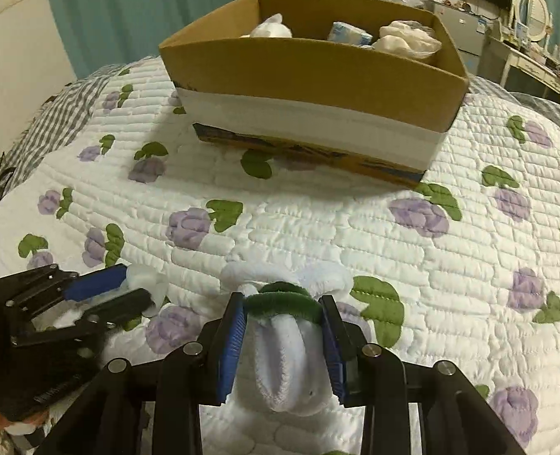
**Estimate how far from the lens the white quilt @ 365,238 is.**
16.5 centimetres.

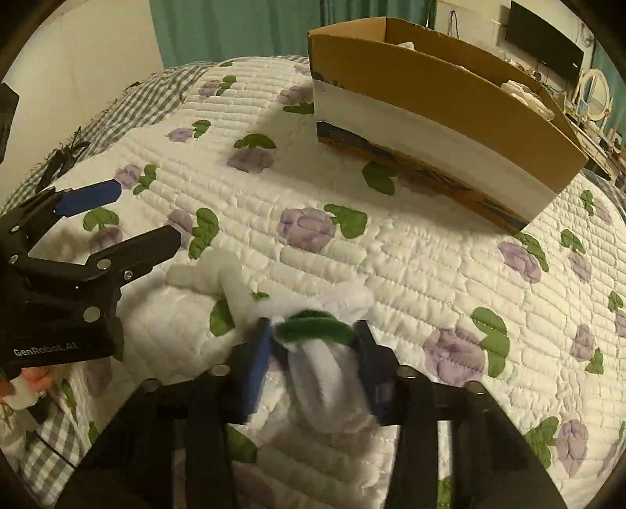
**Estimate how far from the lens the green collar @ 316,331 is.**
10.5 centimetres.

